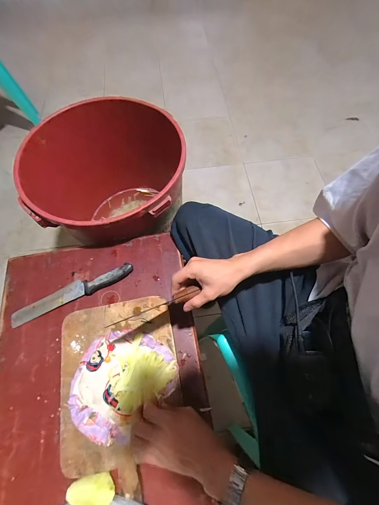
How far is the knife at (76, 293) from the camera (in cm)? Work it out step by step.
Opposite edges: (11, 319), (132, 266)
Physical span parallel to the image plane ≈ 32.1 cm
Apparent span = √((132 − 11)² + (319 − 266)²) = 132 px
Focal length ≈ 220 px
Depth = focal length × physical span ÷ apparent span = 220 × 32.1 ÷ 132 = 53.5 cm
